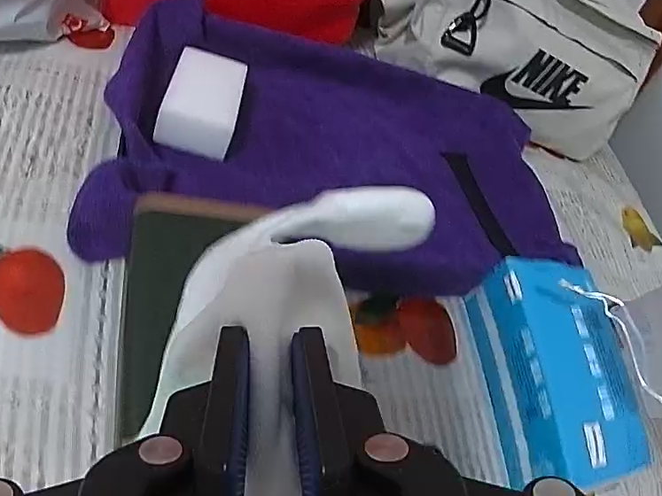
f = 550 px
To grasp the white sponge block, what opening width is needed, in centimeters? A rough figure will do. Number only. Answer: 5
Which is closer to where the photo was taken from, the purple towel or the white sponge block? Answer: white sponge block
